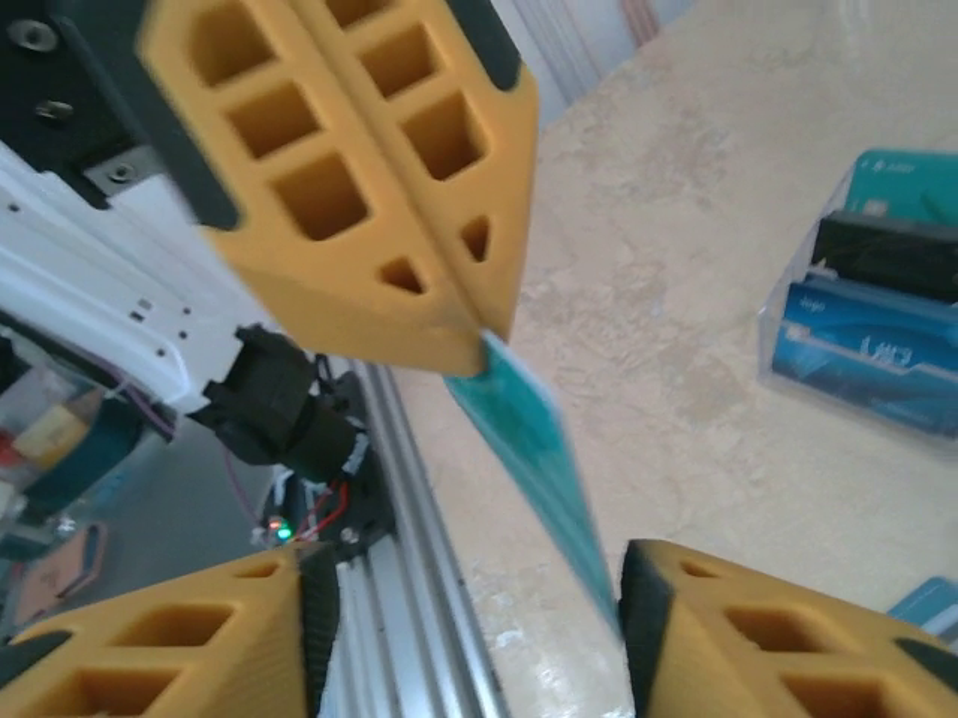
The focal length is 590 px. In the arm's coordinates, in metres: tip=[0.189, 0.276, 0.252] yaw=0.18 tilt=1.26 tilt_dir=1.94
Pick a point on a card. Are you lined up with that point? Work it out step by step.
Card: at (544, 449)
Where the gripper would land if lowered vertically: below the image
Offset right in the image ≈ 0.019 m
Offset up in the image ≈ 0.008 m
Image right, in the arm's axes = (cos(yaw), sin(yaw)) = (cos(0.18), sin(0.18)) = (0.984, 0.179)
Image up, in the arm's axes = (-sin(yaw), cos(yaw)) = (-0.179, 0.984)
Move = offset right × image right + offset up × image up = 0.019 × (0.984, 0.179) + 0.008 × (-0.179, 0.984) = (0.017, 0.011) m
New position = tip + move = (0.189, 0.276) + (0.017, 0.011) = (0.206, 0.287) m
Length of the move = √(0.017² + 0.011²) = 0.02025 m
Lined up (within 0.02 m)? 0.02025 ≥ 0.02, so no
